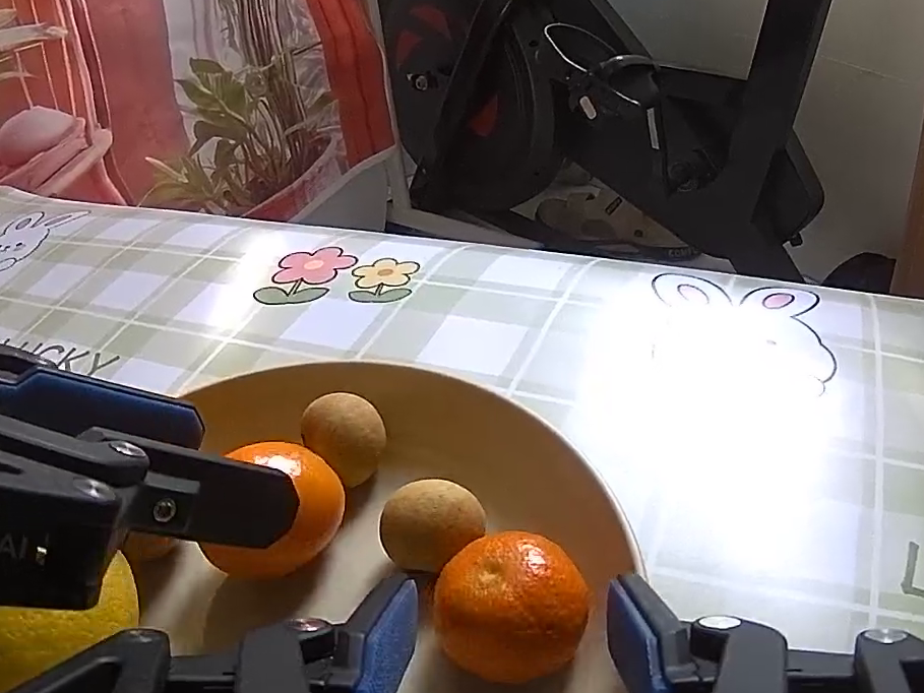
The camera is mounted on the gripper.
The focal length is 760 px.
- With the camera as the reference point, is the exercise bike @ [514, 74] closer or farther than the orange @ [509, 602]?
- Farther.
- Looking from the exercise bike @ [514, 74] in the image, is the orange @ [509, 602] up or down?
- Down.
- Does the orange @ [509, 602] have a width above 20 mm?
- Yep.
